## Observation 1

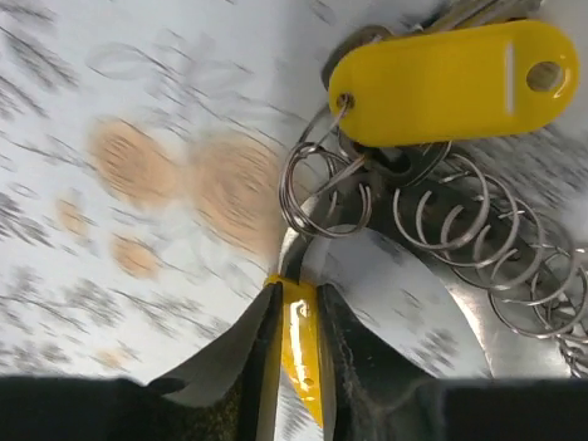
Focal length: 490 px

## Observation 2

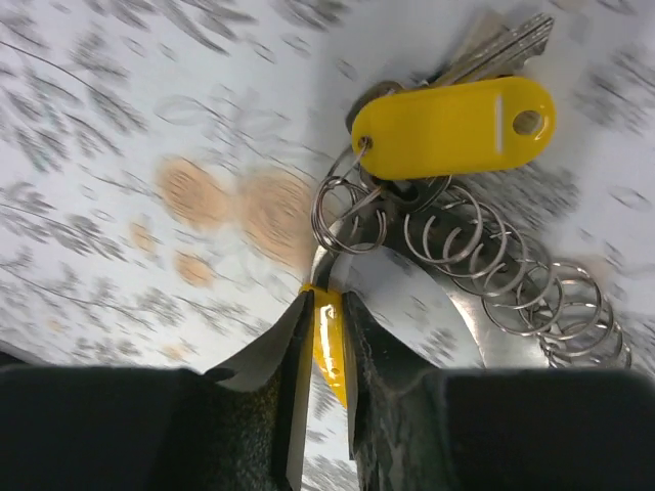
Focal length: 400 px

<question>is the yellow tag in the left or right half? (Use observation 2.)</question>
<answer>right</answer>
